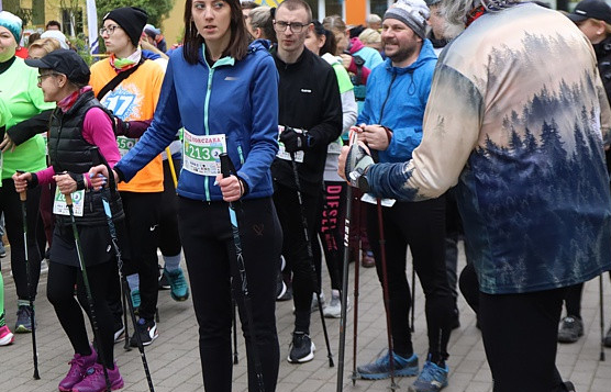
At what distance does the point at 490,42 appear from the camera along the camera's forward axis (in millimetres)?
3388

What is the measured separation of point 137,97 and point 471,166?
13.5 ft

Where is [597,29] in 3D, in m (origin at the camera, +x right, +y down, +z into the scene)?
(1.76, -1.01, 6.61)

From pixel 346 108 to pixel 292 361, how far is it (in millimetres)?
2155

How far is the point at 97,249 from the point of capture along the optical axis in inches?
235

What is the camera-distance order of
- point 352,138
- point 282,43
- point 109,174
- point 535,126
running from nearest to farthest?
1. point 535,126
2. point 352,138
3. point 109,174
4. point 282,43

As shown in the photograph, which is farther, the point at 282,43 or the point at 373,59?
the point at 373,59

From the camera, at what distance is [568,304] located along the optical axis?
7.08 metres

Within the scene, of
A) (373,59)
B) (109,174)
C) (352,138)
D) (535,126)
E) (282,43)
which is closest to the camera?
(535,126)

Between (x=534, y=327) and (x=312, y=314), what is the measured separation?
14.7 feet

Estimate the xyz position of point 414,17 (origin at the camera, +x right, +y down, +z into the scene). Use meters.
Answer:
(0.59, -0.97, 5.81)

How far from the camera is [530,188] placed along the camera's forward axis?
3435 mm

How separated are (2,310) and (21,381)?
0.96m

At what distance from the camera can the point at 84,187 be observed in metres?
5.74

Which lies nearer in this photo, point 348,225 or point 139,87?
point 348,225

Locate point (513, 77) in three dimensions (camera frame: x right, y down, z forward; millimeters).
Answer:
(643, -369, 3374)

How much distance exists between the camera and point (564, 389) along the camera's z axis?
12.7ft

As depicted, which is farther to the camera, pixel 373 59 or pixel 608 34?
pixel 373 59

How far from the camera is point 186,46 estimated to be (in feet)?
15.7

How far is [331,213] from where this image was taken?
7551 millimetres

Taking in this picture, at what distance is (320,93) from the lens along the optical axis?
6615mm

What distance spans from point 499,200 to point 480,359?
3.44 meters

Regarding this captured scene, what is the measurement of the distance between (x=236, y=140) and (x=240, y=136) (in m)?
0.02
